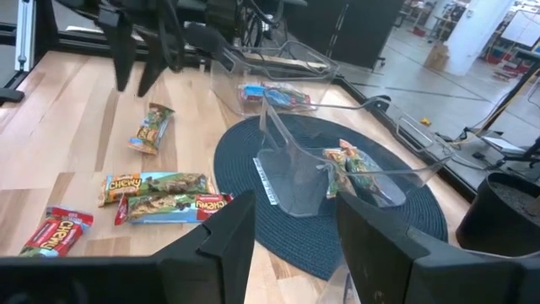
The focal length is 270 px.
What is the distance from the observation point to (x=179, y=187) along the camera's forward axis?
1.077 ft

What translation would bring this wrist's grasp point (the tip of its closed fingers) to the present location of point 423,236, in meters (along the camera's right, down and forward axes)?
(0.028, 0.002, -0.041)

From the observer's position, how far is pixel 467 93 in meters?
4.09

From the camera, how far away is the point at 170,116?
47.3 centimetres

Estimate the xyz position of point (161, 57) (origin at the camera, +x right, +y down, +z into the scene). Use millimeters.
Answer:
(-132, -118, 330)

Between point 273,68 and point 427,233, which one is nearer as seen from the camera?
point 427,233

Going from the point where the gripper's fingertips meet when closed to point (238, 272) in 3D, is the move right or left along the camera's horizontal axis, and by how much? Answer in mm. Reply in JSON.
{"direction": "left", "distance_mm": 19}

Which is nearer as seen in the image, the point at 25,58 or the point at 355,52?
the point at 25,58

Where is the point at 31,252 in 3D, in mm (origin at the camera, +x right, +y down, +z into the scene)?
(-199, 82, 226)

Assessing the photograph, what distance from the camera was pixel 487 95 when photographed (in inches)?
157.75

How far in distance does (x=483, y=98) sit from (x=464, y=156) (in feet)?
5.28

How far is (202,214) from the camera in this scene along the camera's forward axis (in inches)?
12.25

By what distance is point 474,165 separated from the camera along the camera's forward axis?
281.1 cm

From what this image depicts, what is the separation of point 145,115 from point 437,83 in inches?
190.79

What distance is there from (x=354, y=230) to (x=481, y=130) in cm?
417.9

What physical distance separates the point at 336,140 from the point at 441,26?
4863mm

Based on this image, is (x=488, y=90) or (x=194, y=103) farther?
(x=488, y=90)

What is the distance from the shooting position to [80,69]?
535mm

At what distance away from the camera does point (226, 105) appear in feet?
1.83

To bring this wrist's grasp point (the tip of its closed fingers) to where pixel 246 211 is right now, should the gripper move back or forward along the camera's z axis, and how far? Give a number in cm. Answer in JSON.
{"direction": "back", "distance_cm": 2.4}

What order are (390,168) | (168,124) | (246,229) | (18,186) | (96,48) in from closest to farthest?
(246,229), (18,186), (168,124), (390,168), (96,48)

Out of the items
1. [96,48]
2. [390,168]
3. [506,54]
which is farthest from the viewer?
[506,54]

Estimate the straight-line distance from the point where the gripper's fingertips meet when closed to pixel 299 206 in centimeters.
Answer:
25.4

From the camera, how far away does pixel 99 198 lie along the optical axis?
1.006 ft

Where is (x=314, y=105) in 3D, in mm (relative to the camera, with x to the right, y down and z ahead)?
(105, -115, 656)

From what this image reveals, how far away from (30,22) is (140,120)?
294mm

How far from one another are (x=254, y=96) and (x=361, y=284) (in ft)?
1.62
